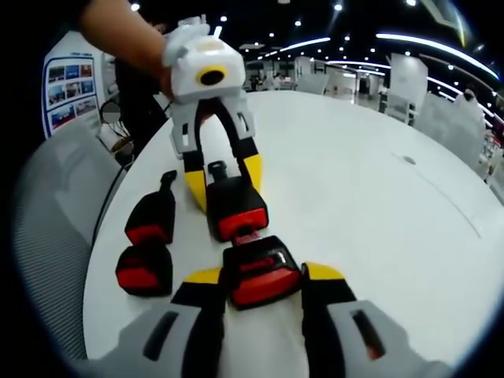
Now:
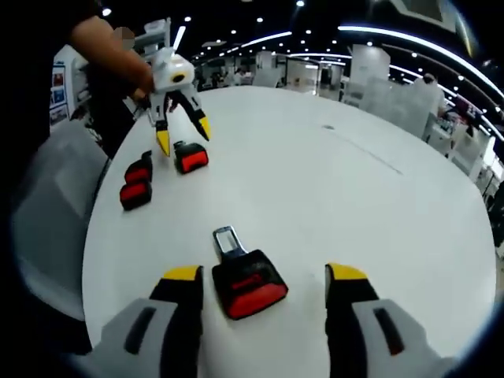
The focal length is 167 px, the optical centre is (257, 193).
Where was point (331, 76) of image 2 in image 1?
[369, 86]
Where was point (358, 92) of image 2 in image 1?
[400, 105]
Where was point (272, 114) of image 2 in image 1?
[337, 131]
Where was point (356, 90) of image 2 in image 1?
[398, 104]
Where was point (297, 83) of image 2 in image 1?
[335, 92]
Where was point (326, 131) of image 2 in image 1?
[406, 166]
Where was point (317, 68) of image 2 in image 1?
[355, 76]
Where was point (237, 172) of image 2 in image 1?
[323, 250]
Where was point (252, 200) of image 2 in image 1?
hidden
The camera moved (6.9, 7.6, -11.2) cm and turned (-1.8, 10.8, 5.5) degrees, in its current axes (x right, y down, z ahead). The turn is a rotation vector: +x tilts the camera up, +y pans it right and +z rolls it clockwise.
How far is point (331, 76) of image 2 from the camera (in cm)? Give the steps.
Same point in image 1: (369, 86)
Lens distortion: too large to triangulate
Depth by eye ≈ 433.1 cm
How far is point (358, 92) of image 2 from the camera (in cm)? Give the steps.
Same point in image 1: (400, 105)
Lens distortion: too large to triangulate
Depth by eye ≈ 205.1 cm
